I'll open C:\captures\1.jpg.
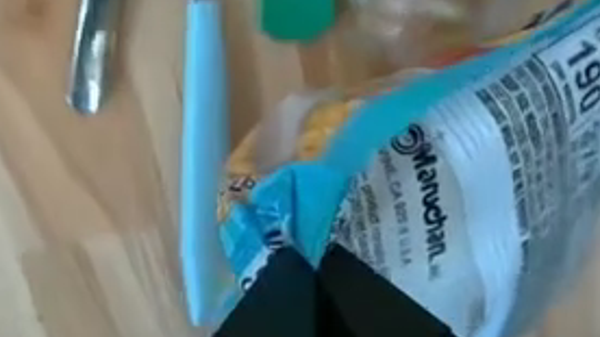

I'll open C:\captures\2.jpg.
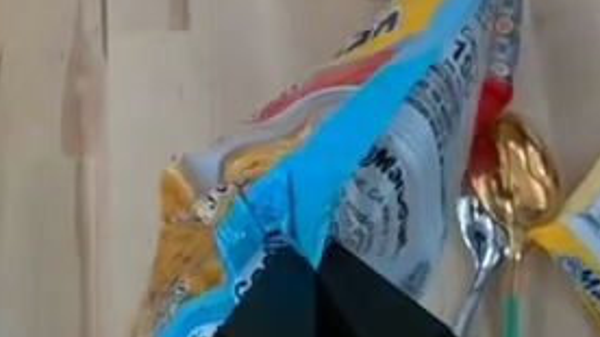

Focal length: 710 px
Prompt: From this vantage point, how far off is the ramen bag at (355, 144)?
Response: 112 mm

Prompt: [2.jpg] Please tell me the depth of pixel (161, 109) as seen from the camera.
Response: 351 mm

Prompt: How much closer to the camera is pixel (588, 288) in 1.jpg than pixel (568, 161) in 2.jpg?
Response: 105 mm

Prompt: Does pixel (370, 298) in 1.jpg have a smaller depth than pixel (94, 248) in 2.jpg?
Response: Yep

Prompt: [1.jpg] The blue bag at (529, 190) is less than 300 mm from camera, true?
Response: Yep

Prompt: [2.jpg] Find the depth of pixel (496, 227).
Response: 332 mm

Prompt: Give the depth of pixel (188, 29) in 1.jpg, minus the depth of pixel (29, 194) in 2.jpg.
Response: -163 mm

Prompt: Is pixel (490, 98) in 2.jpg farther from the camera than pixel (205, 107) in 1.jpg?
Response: Yep

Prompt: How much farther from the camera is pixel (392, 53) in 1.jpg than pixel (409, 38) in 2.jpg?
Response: 38 mm

